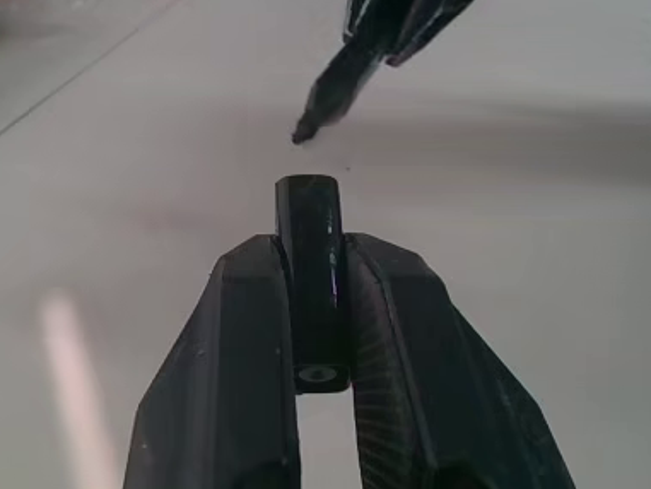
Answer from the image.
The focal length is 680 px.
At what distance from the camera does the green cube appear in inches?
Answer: I'd need a view that shows the green cube, and this one doesn't.
How far are the spot at pixel 204,322 and the spot at pixel 192,9 from each other in inches?
Answer: 18.0 inches
Which is the more distant of the spot at pixel 228,400 and the spot at pixel 110,103?
Answer: the spot at pixel 110,103
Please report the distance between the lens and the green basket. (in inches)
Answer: I can't spot any green basket.
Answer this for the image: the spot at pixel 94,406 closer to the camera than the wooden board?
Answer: I don't see a wooden board.
